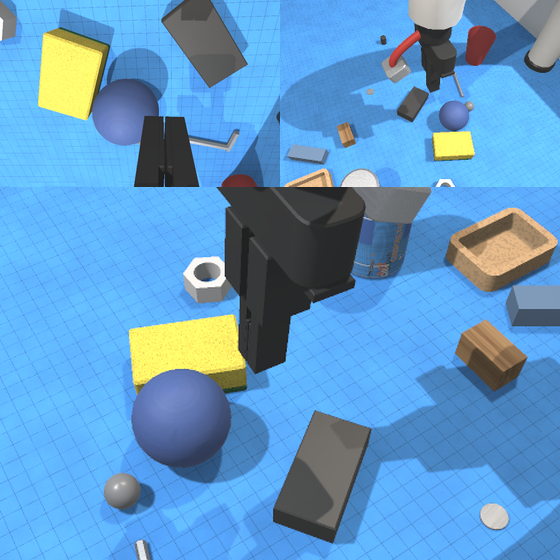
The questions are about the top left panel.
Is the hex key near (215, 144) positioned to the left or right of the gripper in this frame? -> right
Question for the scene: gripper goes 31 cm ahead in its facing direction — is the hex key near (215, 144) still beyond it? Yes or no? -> no
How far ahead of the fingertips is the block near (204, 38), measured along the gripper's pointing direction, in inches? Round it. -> approximately 4 in
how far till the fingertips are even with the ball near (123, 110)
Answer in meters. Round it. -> approximately 0.06 m
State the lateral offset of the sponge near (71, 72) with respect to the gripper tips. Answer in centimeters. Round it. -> 10 cm to the left
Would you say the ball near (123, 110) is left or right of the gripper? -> left
